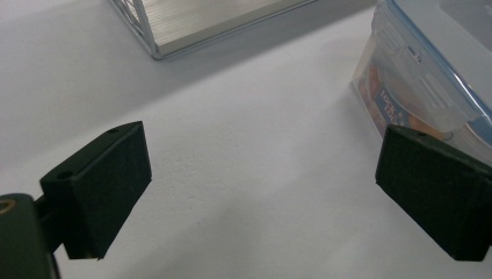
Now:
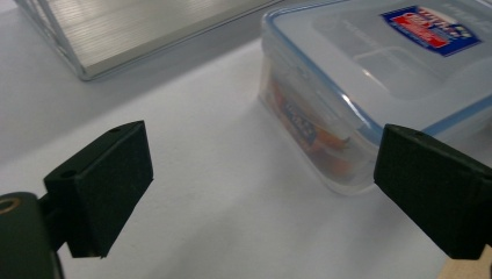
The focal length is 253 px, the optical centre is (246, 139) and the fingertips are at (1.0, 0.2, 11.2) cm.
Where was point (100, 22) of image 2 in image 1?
[173, 4]
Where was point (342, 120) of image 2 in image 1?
[452, 110]
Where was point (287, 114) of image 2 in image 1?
[379, 102]
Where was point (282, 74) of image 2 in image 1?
[387, 56]
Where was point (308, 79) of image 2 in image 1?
[418, 61]
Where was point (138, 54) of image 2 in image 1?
[209, 35]
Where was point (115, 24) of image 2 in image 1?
[187, 6]
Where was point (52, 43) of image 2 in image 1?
[129, 23]
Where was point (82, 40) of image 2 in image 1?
[157, 20]
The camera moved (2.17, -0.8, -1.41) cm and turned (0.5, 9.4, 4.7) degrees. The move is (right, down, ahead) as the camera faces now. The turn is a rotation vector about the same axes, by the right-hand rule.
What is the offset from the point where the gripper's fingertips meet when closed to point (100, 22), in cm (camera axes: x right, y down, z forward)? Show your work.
Match in image 1: (173, 4)
Lens distortion: small
Without the rotation = (173, 4) rotated by (-0.5, -9.4, -4.7) degrees = (114, 6)
Disparity in y = 6 − 22 = -16 px
Pixels from centre = 6 − 139 = -133 px
Depth = (focal length × move down − pixels from centre × move ahead) ÷ disparity = (253 × (-0.8) − (-133) × (-1.41)) ÷ (-16) = (-202.4 − 187.53) ÷ (-16) = -389.93 ÷ (-16) = 24.4 cm
Right of the camera ≈ -14.2 cm
Down from the camera ≈ -11.4 cm
From the fingertips = (right, down, depth) − fingertips = (-14.2, -11.4, 24.4) − (1.0, 0.2, 11.2) = (-15.2, -11.6, 13.2) cm
Would the fingertips close on that exact spot? no
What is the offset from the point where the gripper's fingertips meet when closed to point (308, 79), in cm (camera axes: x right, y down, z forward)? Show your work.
Match in image 1: (418, 61)
Lens distortion: small
Without the rotation = (418, 61) rotated by (-0.5, -9.4, -4.7) degrees = (357, 59)
Disparity in x = 357 − 308 = 49 px
Pixels from centre = 357 − 246 = 111 px
Depth = (focal length × move right − pixels from centre × move ahead) ÷ disparity = (253 × 2.17 − 111 × (-1.41)) ÷ 49 = (549.01 − (-156.51)) ÷ 49 = 705.52 ÷ 49 = 14.4 cm
Right of the camera = (x − centre x) × depth ÷ focal length = (308 − 246) × 14.4 ÷ 253 = 3.5 cm
Down from the camera = (y − centre y) × depth ÷ focal length = (79 − 139) × 14.4 ÷ 253 = -3.4 cm
From the fingertips = (right, down, depth) − fingertips = (3.5, -3.4, 14.4) − (1.0, 0.2, 11.2) = (2.5, -3.6, 3.2) cm
Would the fingertips close on that exact spot? no
